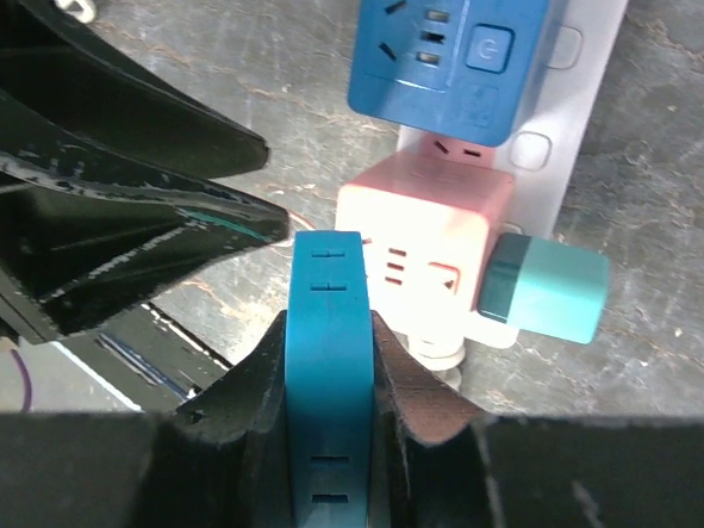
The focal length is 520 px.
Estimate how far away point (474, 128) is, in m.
0.168
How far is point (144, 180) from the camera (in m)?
0.130
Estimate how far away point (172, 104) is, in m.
0.163
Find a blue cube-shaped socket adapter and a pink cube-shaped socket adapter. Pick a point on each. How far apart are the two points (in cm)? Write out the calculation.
Blue cube-shaped socket adapter: at (330, 339), depth ≈ 9.6 cm
Pink cube-shaped socket adapter: at (425, 204), depth ≈ 18.8 cm
Offset in the image plane ≈ 4.9 cm
Depth offset = 18.8 - 9.6 = 9.2 cm
Total distance = sqrt(offset in the image plane^2 + depth offset^2) = sqrt(4.9^2 + 9.2^2) = 10.4 cm
